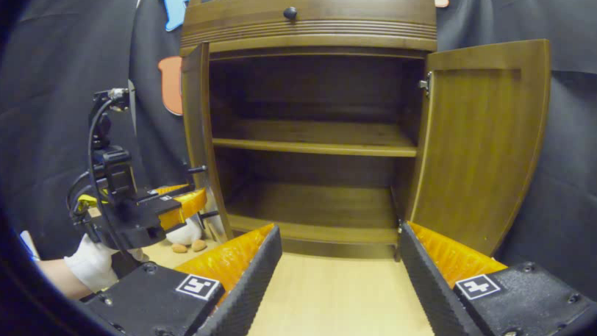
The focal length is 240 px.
The offset in depth of the bottom board at (308,212) relative to the double-door shoe cabinet at (308,25) is 35 cm.
Of point (398,213) and point (262,71), nearest the camera position is point (398,213).
The camera depth at point (295,69) is 71 cm.
